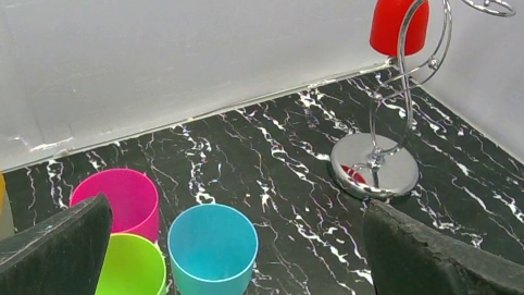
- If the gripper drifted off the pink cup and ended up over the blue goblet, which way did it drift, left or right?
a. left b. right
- b
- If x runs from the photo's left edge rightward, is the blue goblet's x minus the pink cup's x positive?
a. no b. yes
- b
